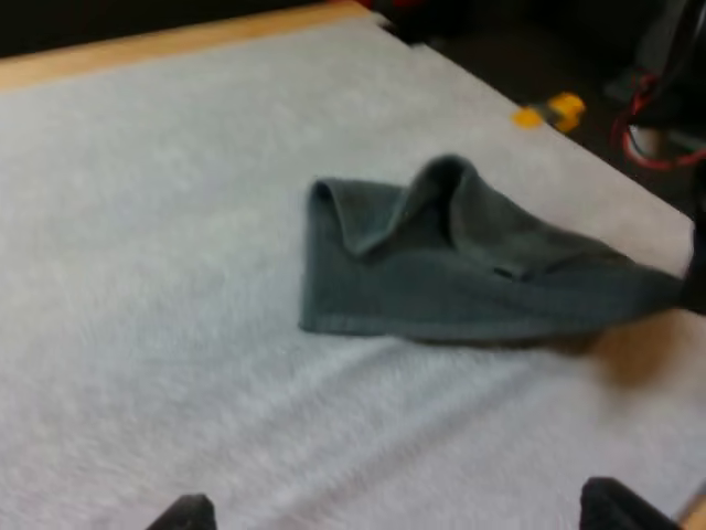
> The spot at pixel column 644, row 251 closer than the spot at pixel column 468, row 460?
a) No b) Yes
a
> How far does the spot at pixel column 235, row 140 lie from the point of view of this shot?
a) 0.65 metres b) 6.69 metres c) 1.41 metres d) 3.07 metres
a
> Report the depth value at the spot at pixel column 325, row 30.
a) 0.42 metres b) 1.64 metres c) 3.23 metres d) 0.83 metres
d
> Which one is less deep in the scene, the spot at pixel column 451, row 315 or the spot at pixel column 603, row 229?
a) the spot at pixel column 451, row 315 b) the spot at pixel column 603, row 229
a
> Please tell me the depth of the spot at pixel column 319, row 336 as seen from the camera.
a) 0.80 metres b) 0.50 metres c) 1.28 metres d) 2.05 metres
b
> Give me the direct distance from the spot at pixel column 325, row 30 to the spot at pixel column 319, row 336.
a) 0.48 metres b) 0.92 metres
a
